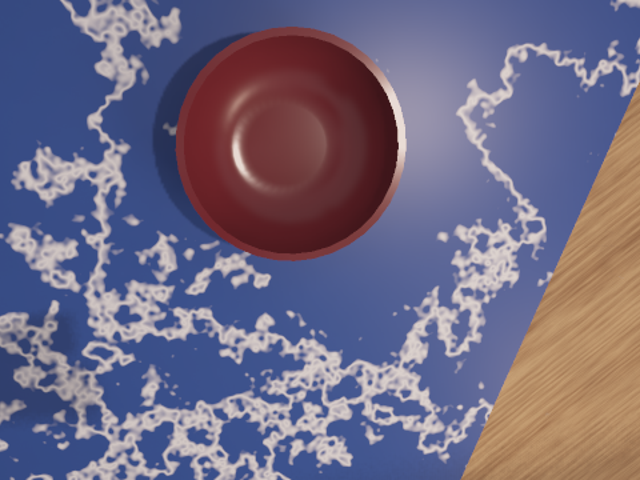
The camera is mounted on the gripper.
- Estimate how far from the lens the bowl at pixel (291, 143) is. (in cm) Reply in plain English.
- Somewhere near 24 cm.
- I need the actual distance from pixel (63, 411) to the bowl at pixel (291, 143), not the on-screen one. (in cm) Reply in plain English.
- Straight line: 16 cm.
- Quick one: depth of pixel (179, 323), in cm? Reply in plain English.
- 25 cm.
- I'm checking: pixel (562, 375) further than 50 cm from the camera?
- no
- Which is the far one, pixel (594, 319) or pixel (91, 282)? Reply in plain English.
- Pixel (594, 319), I'd say.
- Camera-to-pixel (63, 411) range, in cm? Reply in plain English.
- Somewhere near 25 cm.
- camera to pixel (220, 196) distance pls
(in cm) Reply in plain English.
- I'd say 23 cm.
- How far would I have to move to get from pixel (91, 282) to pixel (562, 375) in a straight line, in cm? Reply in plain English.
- It's about 23 cm.
